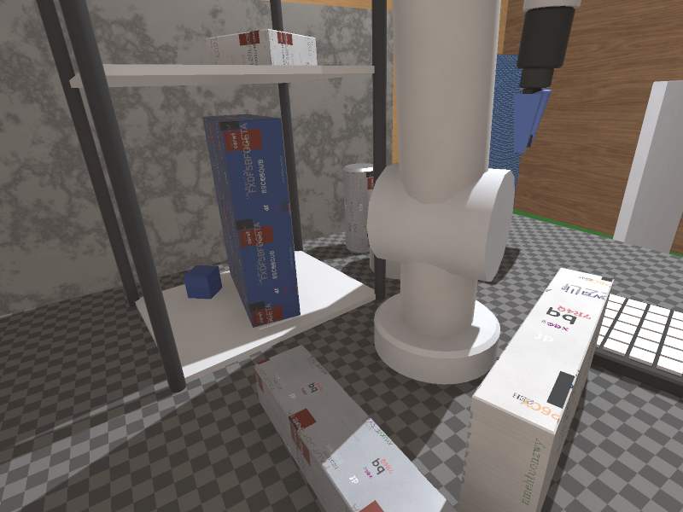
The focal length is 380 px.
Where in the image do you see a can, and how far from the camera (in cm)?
(357, 205), 56.5 cm

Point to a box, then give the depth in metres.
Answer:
(262,49), 0.331 metres

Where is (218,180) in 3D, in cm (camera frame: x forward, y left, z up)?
(43.2, 14.2, 8.7)

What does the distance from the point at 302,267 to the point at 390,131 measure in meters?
0.63

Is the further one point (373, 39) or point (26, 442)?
point (373, 39)

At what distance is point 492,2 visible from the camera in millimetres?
224

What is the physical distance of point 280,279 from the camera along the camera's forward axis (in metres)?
0.40

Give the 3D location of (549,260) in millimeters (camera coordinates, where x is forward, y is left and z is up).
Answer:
(546, -301, -7)

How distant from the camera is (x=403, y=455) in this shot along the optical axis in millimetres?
219

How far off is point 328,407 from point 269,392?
50 millimetres

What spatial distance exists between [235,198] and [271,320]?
14.0 cm

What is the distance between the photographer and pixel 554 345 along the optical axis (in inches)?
8.73

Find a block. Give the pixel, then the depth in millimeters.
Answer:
(202, 282), 461 millimeters

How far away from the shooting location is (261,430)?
0.948ft

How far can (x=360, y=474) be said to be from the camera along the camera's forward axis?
209 millimetres

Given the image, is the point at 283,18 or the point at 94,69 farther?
the point at 283,18

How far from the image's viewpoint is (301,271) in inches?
20.93

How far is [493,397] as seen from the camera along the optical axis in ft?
0.61

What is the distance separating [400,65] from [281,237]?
19.8 cm

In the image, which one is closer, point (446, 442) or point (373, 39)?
point (446, 442)
